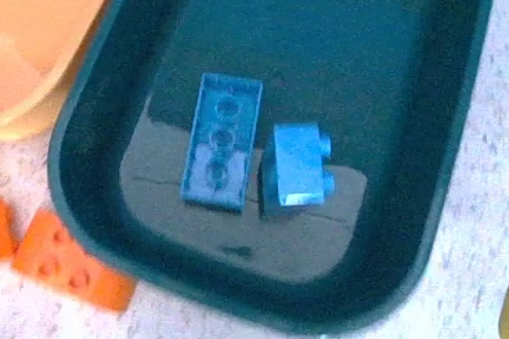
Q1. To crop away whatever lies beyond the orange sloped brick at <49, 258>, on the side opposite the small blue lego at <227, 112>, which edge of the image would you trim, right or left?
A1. Left.

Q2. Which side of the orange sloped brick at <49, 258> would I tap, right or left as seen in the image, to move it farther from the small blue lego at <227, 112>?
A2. Right.

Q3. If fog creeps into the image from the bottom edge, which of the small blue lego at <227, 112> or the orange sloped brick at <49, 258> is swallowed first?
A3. The orange sloped brick.

